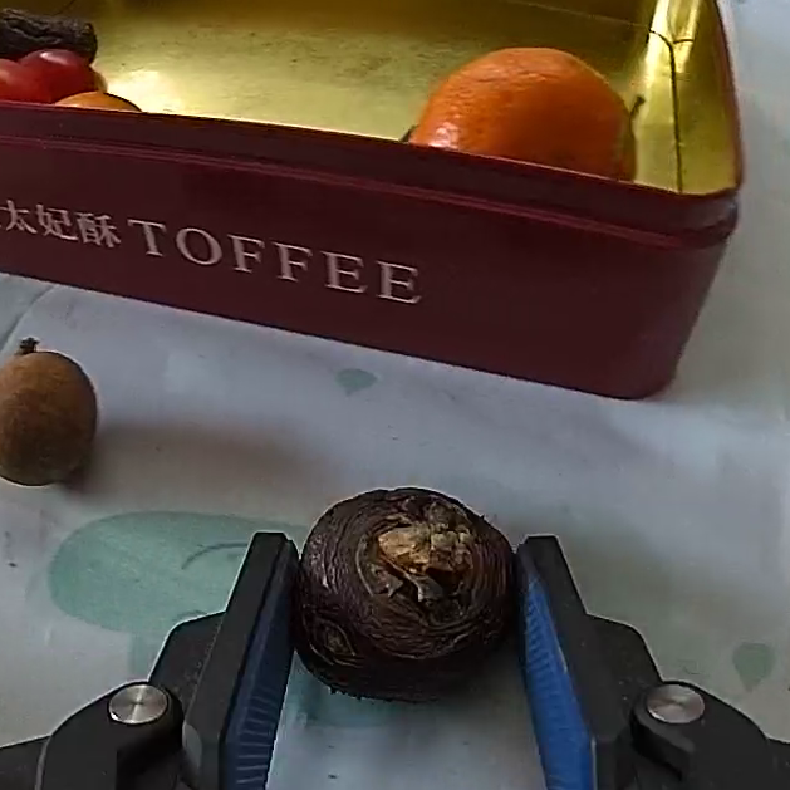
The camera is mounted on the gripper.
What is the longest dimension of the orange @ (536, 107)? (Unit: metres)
approx. 0.036m

